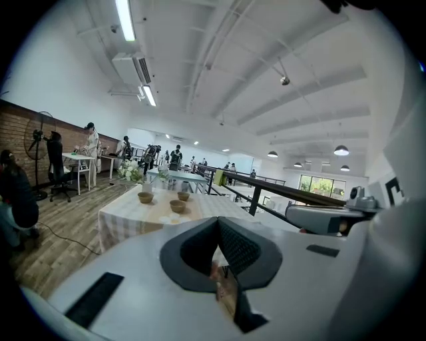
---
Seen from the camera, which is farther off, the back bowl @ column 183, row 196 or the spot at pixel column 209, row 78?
spot at pixel column 209, row 78
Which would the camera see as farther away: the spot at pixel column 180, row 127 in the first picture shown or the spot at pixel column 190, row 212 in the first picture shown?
spot at pixel column 180, row 127 in the first picture shown
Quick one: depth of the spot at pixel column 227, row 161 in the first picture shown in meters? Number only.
5.53
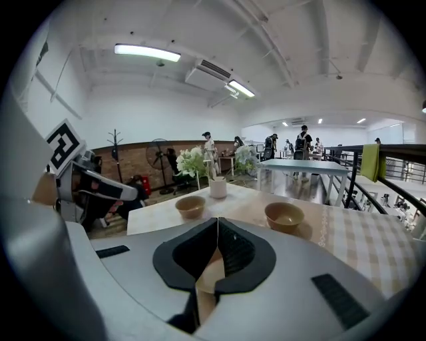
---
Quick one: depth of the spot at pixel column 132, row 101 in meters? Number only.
1.91
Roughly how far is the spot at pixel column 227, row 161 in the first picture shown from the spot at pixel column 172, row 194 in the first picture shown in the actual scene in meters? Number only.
4.86
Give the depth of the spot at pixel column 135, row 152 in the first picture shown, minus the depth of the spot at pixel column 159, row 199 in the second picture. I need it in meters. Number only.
2.29
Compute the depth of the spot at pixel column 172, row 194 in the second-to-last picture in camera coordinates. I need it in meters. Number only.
0.86
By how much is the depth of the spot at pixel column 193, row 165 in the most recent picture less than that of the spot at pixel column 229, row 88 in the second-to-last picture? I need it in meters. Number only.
2.14
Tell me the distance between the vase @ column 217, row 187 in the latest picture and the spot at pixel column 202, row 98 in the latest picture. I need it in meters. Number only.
3.83
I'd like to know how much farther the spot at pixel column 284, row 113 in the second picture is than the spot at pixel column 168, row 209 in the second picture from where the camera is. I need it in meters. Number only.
2.61
